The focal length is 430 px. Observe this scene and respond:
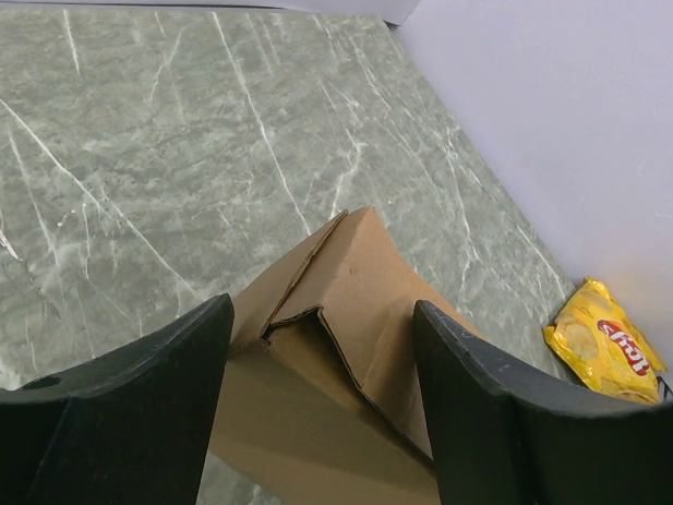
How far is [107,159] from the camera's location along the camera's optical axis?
312 millimetres

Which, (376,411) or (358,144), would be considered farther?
(358,144)

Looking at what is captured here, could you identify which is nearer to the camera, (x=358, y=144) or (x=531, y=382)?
(x=531, y=382)

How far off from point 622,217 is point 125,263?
0.651 meters

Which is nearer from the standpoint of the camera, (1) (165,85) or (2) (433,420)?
(2) (433,420)

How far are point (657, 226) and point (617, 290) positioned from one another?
11.7 centimetres

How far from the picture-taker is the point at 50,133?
0.975ft

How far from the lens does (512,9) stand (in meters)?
0.605

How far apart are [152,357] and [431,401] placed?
0.245 feet

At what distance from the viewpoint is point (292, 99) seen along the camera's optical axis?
18.23 inches

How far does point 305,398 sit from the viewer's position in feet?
0.433

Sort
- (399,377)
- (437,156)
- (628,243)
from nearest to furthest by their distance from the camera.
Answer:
(399,377) < (437,156) < (628,243)

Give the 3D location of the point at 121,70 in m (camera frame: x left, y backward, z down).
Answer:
(0.178, -0.354, -0.151)

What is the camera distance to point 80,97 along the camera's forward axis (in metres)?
0.322

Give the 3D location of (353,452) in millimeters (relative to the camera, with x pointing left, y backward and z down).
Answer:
(-6, -146, 69)

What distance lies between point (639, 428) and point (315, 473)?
0.170 metres

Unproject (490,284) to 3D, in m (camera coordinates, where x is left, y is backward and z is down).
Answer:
(-0.188, -0.520, 0.039)

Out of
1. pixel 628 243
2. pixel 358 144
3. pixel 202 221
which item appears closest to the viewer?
pixel 202 221

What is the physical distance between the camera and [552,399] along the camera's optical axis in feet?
0.220

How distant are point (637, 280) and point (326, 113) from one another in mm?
529

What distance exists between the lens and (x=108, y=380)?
0.254ft

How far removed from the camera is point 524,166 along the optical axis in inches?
26.49

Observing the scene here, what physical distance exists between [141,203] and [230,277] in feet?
0.277
